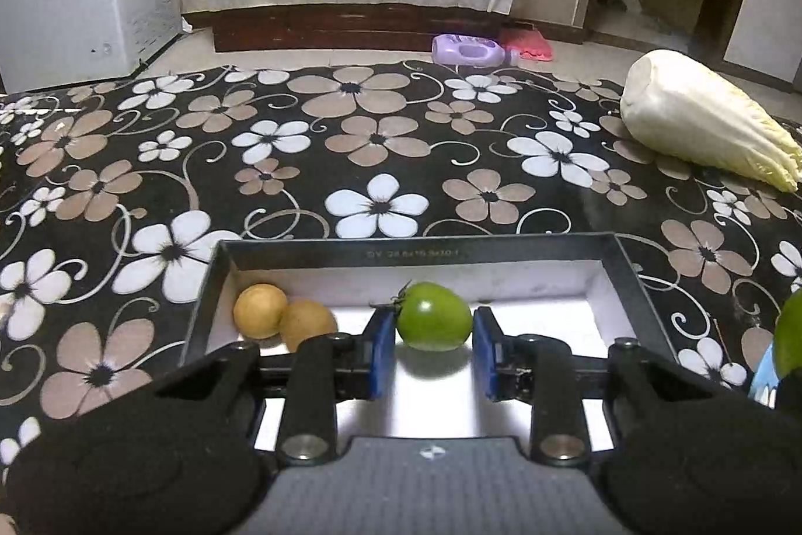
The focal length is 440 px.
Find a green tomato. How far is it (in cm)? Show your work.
Pixel: (433, 322)
Opposite edges: (434, 283), (434, 351)
Apparent span = 351 - 283 = 68 px
Actual span ≈ 2.6 cm
Depth = focal length · actual span / apparent span = 440 · 2.6 / 68 = 16.8 cm
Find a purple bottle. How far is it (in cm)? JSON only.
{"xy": [450, 47], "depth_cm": 147.5}
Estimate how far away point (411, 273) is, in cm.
18.2
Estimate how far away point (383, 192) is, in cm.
26.1
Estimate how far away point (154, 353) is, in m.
0.162
